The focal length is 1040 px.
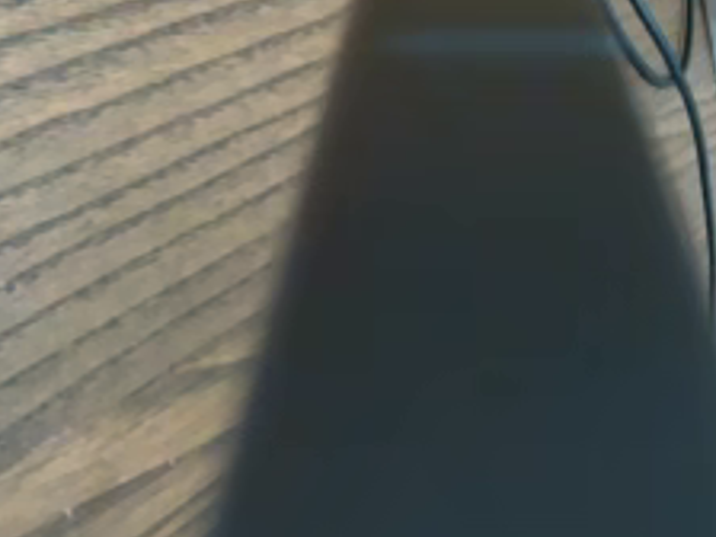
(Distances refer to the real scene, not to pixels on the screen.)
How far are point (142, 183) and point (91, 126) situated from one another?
15 mm

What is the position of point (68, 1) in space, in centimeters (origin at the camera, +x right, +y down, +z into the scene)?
(-5.0, -4.6, 18.4)

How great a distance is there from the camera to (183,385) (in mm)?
201

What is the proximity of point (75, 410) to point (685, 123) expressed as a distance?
0.381 m

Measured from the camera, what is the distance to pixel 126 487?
0.617ft

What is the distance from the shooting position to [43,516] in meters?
0.174

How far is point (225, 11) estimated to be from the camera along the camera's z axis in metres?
0.217

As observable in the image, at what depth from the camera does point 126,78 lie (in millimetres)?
193

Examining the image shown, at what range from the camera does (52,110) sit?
0.180m

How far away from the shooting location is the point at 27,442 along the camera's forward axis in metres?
0.172

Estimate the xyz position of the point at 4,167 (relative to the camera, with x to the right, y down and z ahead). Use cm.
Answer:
(-5.5, -1.6, 17.1)

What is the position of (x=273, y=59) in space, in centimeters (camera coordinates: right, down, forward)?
(-1.8, -4.6, 22.9)

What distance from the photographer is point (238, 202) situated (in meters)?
0.217

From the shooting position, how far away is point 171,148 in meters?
0.202
